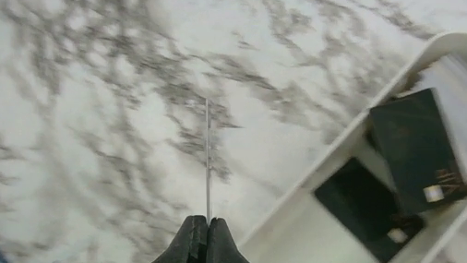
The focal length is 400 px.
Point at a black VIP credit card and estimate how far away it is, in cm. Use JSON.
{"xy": [353, 195], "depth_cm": 35.0}
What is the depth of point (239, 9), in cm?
43.3
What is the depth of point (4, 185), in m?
0.392
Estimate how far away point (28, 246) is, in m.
0.369
